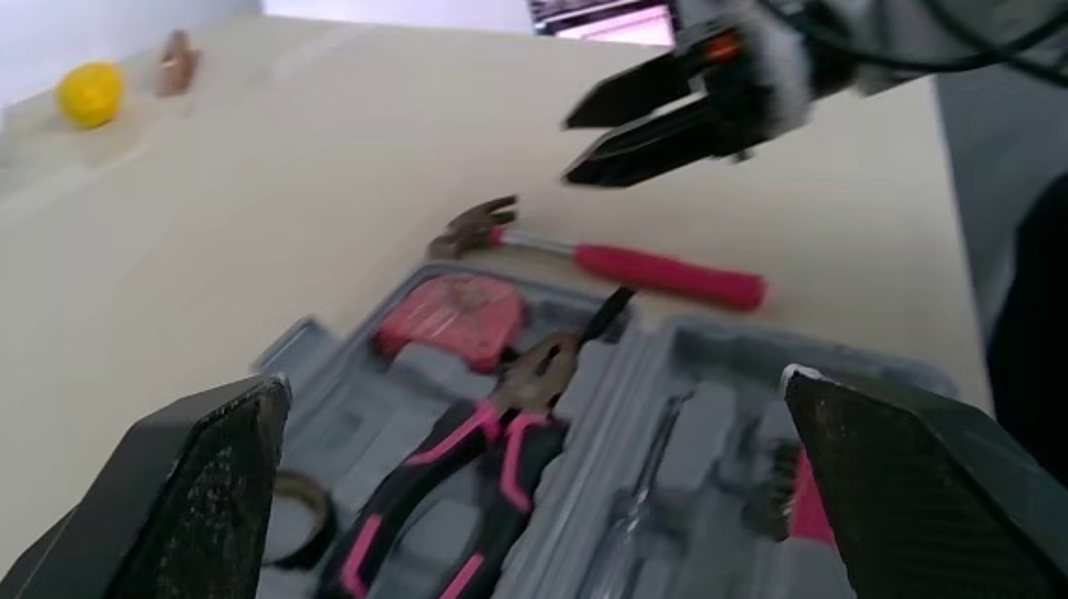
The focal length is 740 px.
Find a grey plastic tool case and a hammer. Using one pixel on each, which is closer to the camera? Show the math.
Grey plastic tool case: pixel (714, 579), depth ≈ 23.5 cm
Hammer: pixel (480, 228), depth ≈ 42.4 cm
Depths: 23.5 < 42.4
Closer to the camera: grey plastic tool case
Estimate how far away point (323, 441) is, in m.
0.29
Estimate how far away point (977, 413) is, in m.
0.07
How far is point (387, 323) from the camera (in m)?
0.34
